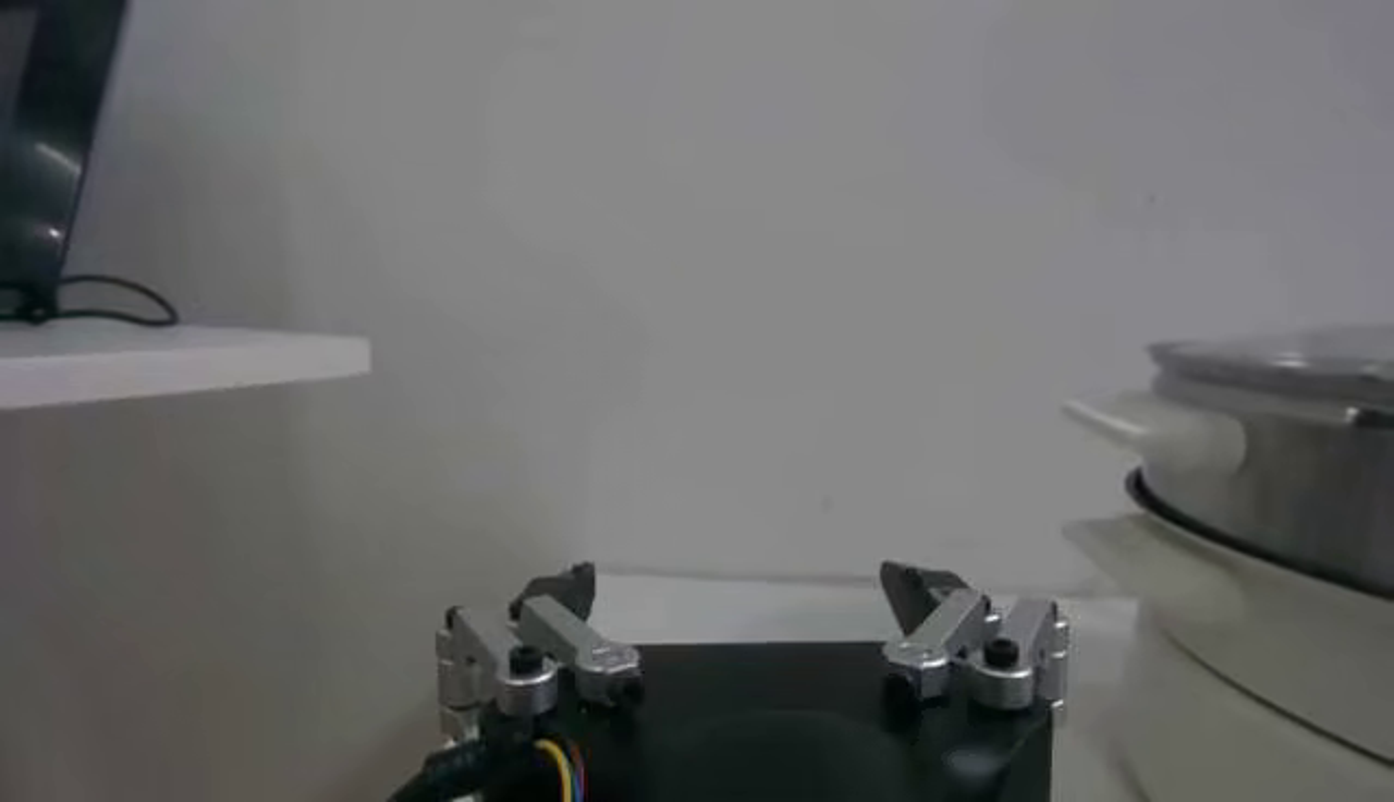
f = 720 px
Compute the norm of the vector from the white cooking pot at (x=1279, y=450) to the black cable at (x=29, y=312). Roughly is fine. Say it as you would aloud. sixty-four centimetres
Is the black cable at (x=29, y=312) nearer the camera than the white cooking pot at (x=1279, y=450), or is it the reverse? the white cooking pot
